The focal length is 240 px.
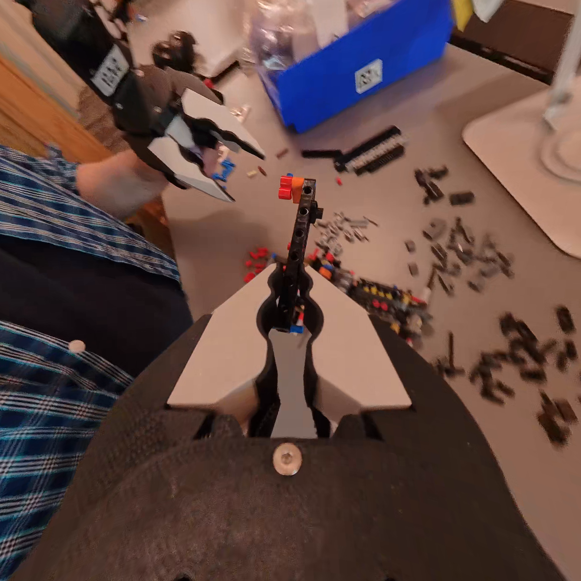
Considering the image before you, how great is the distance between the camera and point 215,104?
10.02 inches

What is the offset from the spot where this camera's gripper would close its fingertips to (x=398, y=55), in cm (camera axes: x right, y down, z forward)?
(16.7, -35.0, 22.7)

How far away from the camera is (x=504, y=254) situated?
10.02 inches

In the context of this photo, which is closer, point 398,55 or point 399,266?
point 399,266

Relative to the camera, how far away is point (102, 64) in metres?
0.218

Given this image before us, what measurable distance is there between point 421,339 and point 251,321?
0.227 meters

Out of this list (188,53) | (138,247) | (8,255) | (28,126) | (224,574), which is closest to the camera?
(224,574)

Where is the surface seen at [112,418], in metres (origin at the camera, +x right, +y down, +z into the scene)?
(-0.044, 0.032, 0.060)

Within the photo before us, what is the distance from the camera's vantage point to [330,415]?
0.073 m

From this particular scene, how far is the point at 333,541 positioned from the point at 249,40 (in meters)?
0.612

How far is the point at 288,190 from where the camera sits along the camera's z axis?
16.9 cm

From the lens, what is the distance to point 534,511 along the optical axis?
0.184 meters

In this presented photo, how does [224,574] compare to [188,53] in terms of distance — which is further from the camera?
[188,53]

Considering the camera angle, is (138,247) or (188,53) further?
(188,53)

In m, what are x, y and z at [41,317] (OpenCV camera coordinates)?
(-0.224, 0.024, 0.220)

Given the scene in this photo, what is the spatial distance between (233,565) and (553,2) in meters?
0.704

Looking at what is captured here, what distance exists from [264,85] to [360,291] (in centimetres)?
45.7

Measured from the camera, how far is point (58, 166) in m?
0.392

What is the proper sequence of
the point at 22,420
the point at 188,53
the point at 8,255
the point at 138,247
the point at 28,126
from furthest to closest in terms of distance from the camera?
1. the point at 188,53
2. the point at 28,126
3. the point at 138,247
4. the point at 8,255
5. the point at 22,420

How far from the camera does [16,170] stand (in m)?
0.277

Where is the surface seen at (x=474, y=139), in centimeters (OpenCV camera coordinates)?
(24.1, -19.7, 31.9)

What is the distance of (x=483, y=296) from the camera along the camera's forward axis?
9.86 inches

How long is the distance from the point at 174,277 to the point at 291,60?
1.344 feet

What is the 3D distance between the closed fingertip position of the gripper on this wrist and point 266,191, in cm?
30.9

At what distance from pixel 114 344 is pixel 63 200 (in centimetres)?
20.1

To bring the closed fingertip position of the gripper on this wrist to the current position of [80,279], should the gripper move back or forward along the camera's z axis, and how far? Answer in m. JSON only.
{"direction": "forward", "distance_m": 0.114}

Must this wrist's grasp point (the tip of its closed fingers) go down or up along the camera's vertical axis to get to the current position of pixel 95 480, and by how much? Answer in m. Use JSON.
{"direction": "down", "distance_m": 0.053}
